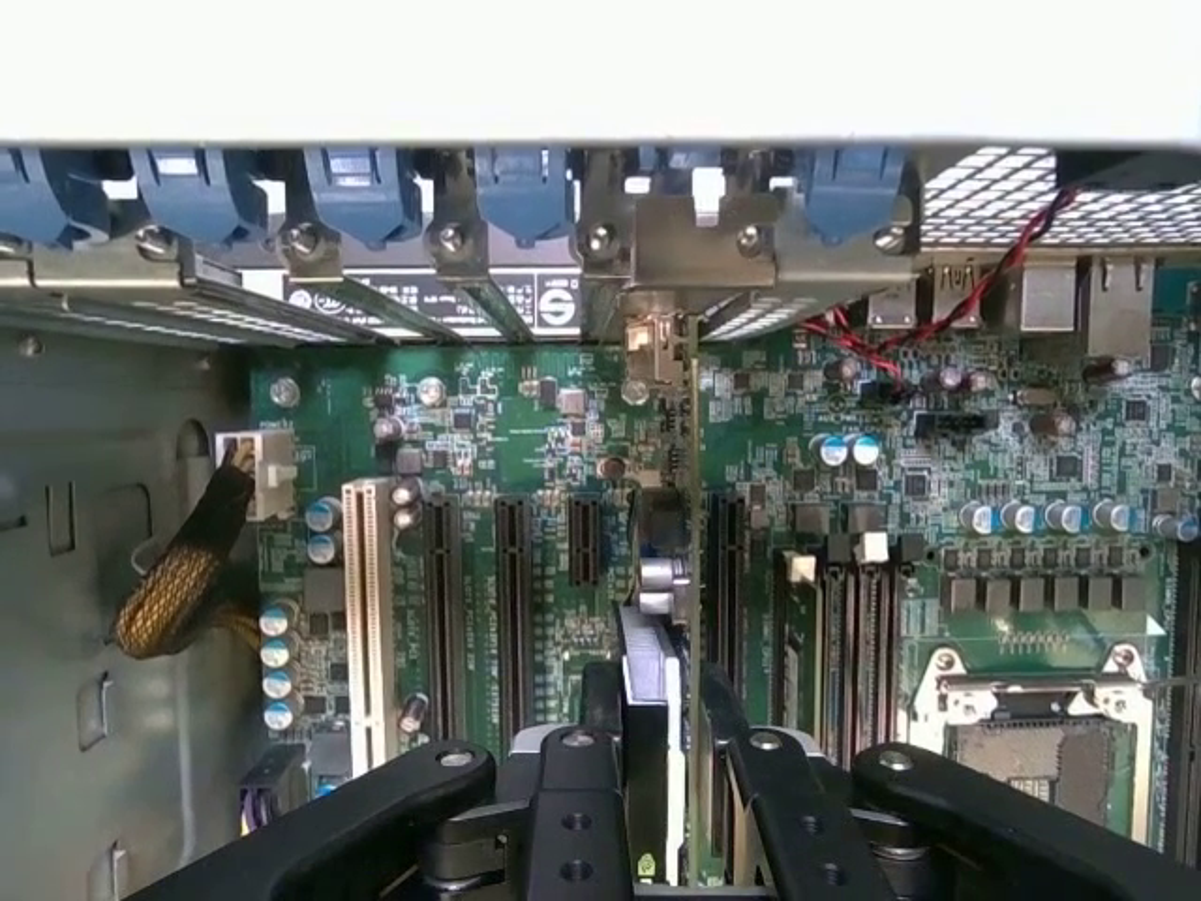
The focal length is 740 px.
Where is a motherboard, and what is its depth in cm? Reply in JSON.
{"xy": [941, 562], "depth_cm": 21.8}
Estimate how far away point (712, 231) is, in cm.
10.3
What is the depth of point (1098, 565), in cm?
21.9
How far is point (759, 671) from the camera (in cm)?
21.8
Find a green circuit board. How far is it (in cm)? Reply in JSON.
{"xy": [501, 440], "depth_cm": 21.2}
